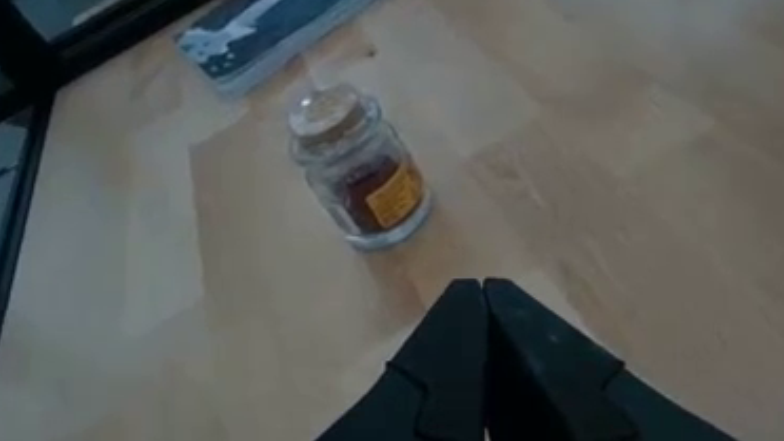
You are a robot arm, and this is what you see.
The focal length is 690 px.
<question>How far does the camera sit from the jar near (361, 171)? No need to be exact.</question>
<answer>26 centimeters</answer>
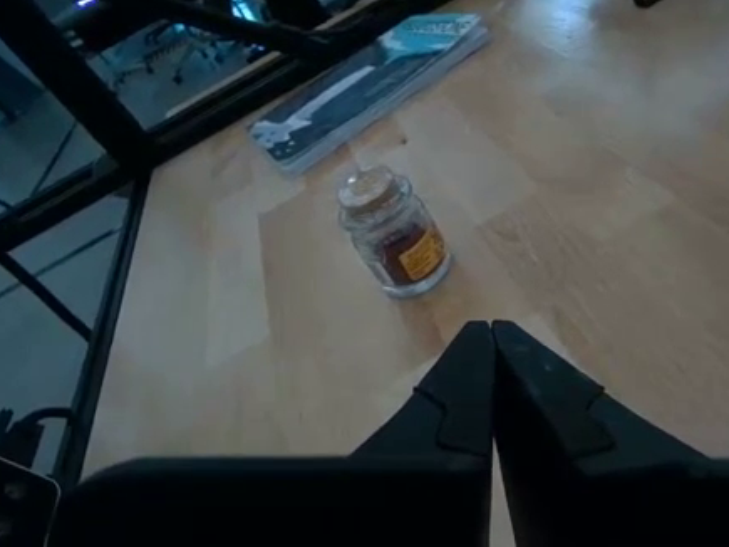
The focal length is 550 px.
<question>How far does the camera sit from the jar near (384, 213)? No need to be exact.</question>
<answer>25 centimeters</answer>
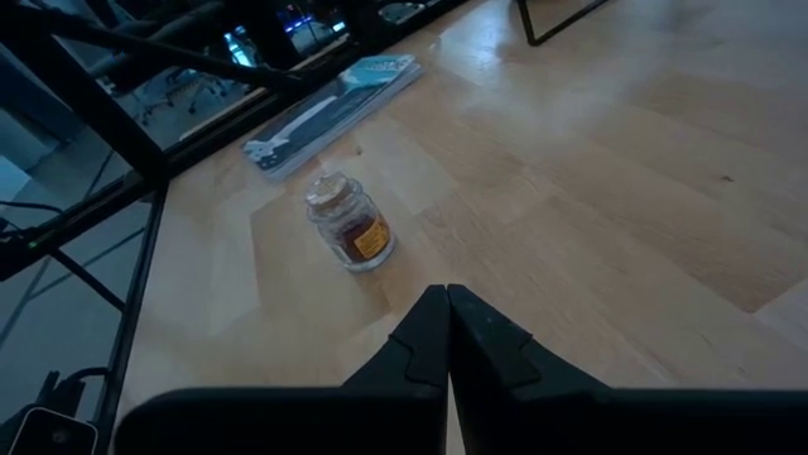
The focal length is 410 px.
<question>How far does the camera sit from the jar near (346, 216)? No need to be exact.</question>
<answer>25 centimeters</answer>
